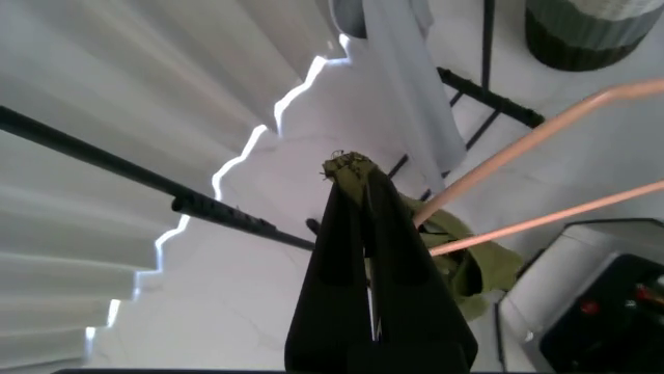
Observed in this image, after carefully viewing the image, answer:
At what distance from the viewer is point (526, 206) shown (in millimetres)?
993

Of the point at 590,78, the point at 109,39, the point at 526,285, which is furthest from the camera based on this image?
the point at 590,78

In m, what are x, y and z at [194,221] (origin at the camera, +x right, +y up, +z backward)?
(-0.585, -0.147, -1.459)

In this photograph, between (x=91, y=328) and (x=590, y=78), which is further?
(x=91, y=328)

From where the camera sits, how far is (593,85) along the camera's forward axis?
3.350ft

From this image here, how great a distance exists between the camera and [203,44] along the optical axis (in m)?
1.06

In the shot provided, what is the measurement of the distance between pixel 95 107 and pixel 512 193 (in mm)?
1255

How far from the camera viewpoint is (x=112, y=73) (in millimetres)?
937

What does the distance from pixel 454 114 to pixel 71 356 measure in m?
1.84

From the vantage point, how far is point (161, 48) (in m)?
0.98

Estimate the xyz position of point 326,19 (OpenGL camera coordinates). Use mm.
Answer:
(-12, 619, -1234)

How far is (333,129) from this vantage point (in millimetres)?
1330

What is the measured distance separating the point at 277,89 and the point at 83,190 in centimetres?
77.2

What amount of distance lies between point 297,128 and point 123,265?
2.898 ft

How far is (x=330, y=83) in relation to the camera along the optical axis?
140.4 cm

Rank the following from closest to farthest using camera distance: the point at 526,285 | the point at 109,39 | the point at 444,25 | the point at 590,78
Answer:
the point at 526,285
the point at 109,39
the point at 590,78
the point at 444,25

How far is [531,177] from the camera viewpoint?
39.82 inches

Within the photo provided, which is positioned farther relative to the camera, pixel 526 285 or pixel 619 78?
pixel 619 78

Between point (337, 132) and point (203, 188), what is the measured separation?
0.60 metres

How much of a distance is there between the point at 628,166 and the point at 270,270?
3.790ft

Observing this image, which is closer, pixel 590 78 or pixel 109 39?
pixel 109 39

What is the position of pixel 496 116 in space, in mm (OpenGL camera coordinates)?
(547, 233, -1101)

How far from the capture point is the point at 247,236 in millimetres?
1335
